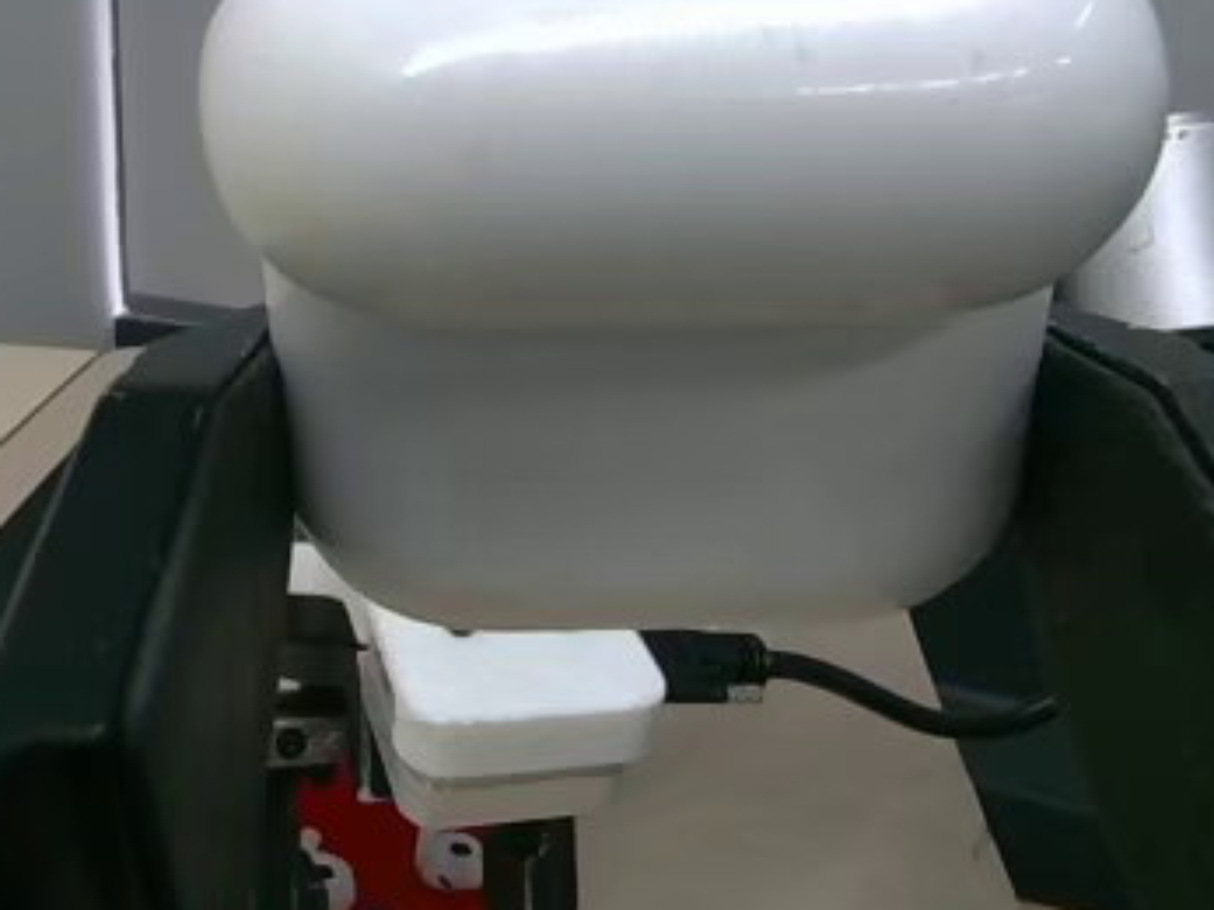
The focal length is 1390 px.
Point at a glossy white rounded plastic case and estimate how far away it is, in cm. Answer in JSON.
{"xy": [662, 236], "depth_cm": 7.3}
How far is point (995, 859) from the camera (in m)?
0.335
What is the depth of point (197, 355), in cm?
9.0
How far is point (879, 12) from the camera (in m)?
0.073
